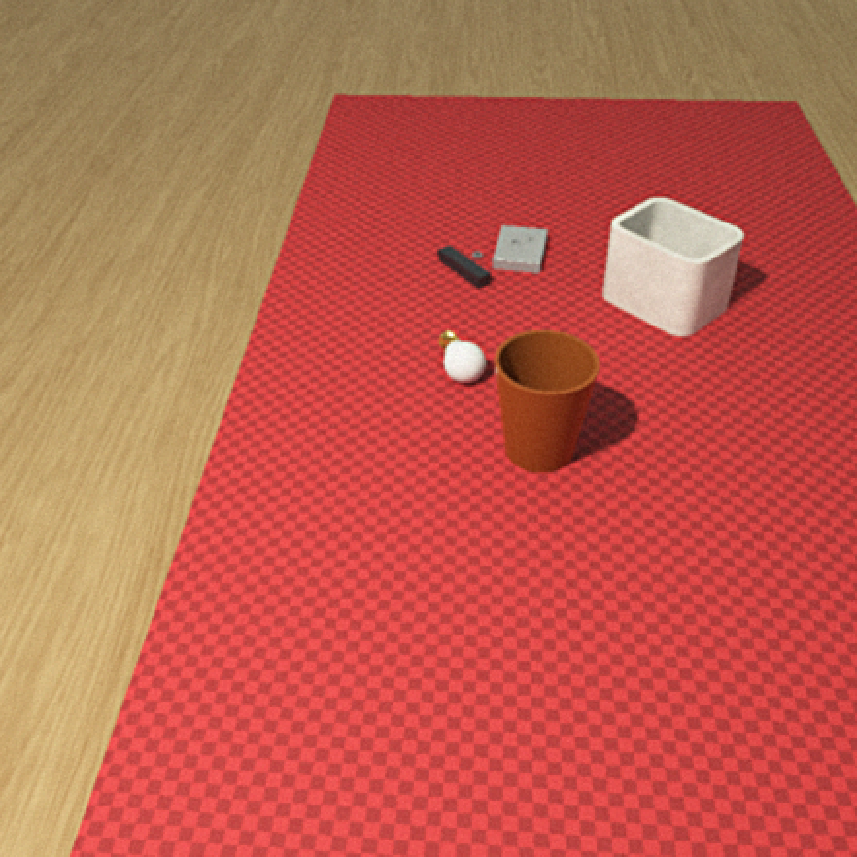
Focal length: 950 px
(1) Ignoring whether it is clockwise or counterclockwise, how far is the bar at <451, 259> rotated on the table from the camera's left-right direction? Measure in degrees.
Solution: 53
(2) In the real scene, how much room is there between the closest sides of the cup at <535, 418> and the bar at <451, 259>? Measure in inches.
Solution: 8.0
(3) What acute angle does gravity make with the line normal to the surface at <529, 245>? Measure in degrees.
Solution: 1
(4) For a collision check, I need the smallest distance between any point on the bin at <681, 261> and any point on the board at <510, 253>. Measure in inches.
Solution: 2.7
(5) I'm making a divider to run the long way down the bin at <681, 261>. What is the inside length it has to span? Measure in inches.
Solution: 3.6
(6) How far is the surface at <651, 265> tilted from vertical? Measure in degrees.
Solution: 0
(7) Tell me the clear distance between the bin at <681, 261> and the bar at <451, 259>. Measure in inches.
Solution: 4.3
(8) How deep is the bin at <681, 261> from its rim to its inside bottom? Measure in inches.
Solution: 2.9
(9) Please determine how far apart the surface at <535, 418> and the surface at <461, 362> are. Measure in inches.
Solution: 5.0
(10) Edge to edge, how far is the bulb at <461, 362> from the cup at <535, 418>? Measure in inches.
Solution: 2.4
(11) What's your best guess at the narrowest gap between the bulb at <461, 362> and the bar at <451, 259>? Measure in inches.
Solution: 4.2
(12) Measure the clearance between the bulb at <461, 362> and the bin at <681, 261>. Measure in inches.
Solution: 6.5
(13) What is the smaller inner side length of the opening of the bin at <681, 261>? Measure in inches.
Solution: 2.8
